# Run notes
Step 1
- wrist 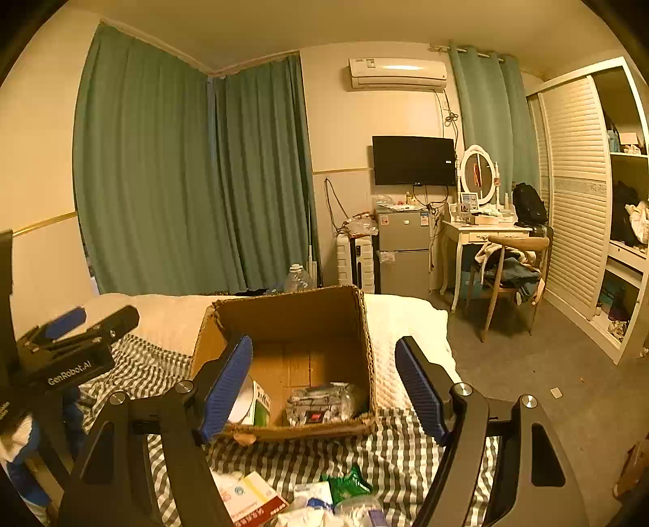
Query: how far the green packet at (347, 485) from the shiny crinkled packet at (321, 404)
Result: 6 inches.
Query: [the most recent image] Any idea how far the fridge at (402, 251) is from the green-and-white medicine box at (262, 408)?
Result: 63 inches.
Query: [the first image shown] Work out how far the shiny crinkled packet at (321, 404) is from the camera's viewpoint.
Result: 13 inches.
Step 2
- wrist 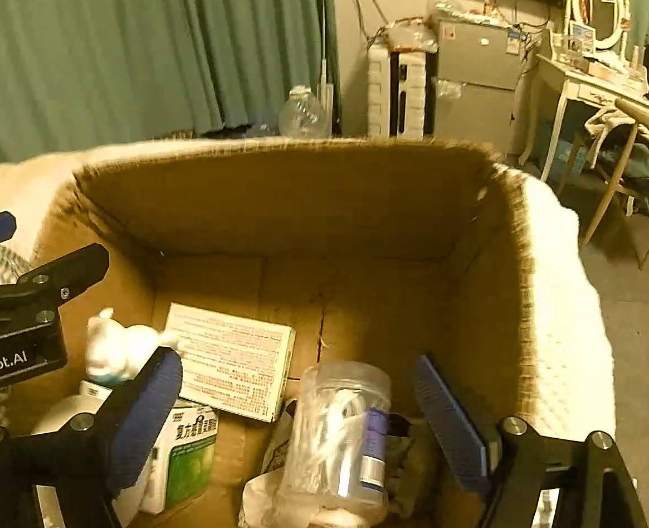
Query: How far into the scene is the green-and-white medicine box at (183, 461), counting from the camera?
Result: 7 inches.
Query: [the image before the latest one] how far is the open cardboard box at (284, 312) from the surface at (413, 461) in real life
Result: 13 inches.
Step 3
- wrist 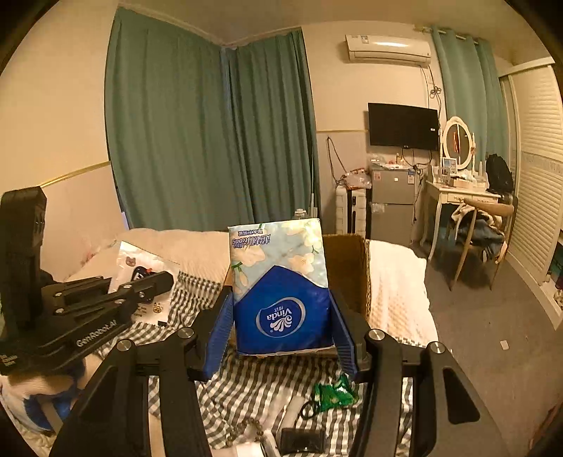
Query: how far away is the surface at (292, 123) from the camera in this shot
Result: 79 inches.
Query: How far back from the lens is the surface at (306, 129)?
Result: 78 inches.
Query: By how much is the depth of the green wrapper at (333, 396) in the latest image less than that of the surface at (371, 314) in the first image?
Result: 12 inches.
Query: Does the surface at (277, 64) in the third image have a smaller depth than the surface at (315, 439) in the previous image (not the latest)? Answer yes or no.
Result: No.
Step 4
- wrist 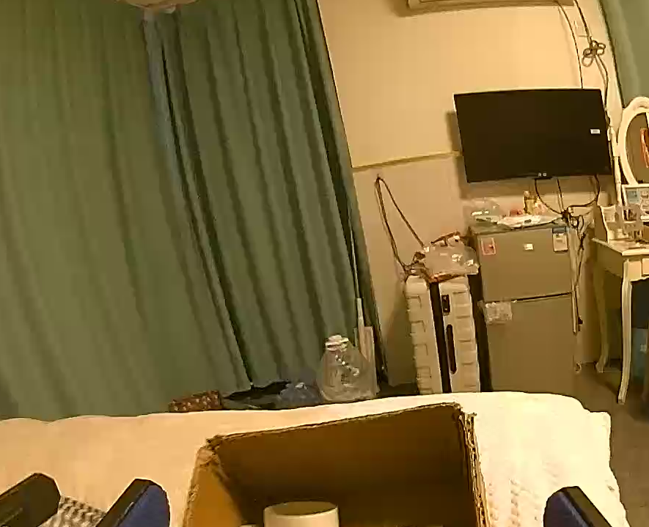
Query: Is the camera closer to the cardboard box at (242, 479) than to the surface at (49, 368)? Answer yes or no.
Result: Yes.
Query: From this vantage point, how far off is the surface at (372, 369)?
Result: 76 inches.
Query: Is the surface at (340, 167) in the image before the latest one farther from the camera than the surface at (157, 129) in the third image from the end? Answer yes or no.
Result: Yes.
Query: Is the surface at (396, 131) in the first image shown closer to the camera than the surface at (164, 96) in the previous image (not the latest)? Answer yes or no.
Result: No.
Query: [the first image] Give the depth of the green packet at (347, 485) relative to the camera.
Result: 10 inches.
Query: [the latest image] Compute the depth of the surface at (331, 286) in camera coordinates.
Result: 91 inches.
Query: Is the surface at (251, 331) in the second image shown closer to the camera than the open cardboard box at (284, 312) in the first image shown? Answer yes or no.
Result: Yes.
